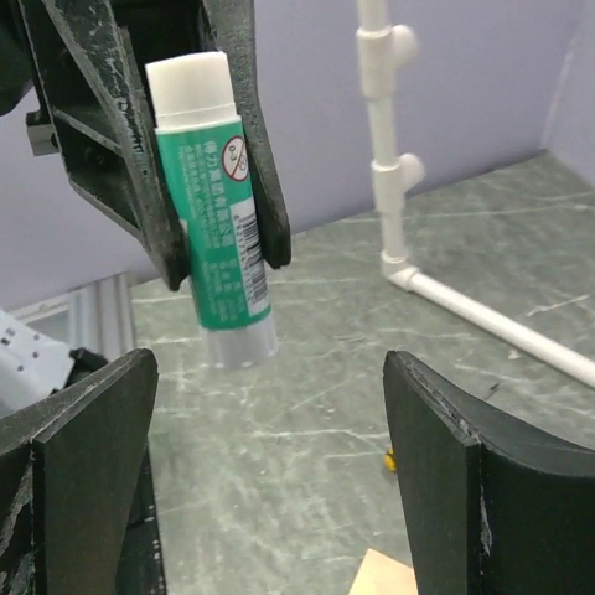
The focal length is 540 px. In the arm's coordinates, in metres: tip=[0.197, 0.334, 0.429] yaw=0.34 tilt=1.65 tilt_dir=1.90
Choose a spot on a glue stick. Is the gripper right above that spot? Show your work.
Glue stick: at (202, 148)
Where the gripper would land: (270, 362)
Error right in the picture: about -0.004 m
Error up in the picture: about 0.013 m
Picture right, in the arm's axes = (cos(yaw), sin(yaw)) = (cos(0.34), sin(0.34)) = (0.943, 0.333)
Picture up, in the arm's axes = (-sin(yaw), cos(yaw)) = (-0.333, 0.943)
Move = error right * picture right + error up * picture up = -0.004 * (0.943, 0.333) + 0.013 * (-0.333, 0.943) = (-0.008, 0.011) m
Target = tip + move = (0.197, 0.334) + (-0.008, 0.011) = (0.189, 0.345) m
Length of the move = sqrt((-0.008)^2 + 0.011^2) = 0.014 m
Lined up (within 0.02 m)? 0.014 < 0.02, so yes
